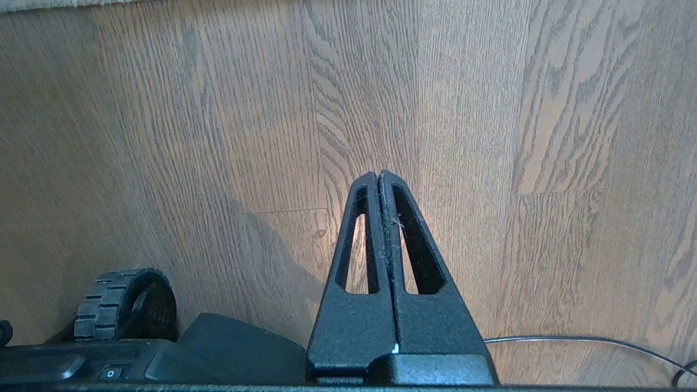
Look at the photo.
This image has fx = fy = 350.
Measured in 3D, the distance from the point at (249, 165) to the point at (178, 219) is 13.8 centimeters.
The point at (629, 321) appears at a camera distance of 55.7 centimeters.
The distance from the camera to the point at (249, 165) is 46.6 centimeters.
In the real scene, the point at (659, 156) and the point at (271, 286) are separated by 56.4 centimeters, point to point.
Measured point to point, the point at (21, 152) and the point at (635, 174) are 81.6 centimeters apart.
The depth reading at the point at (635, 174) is 46.2 centimeters.
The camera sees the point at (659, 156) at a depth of 45.4 centimeters.
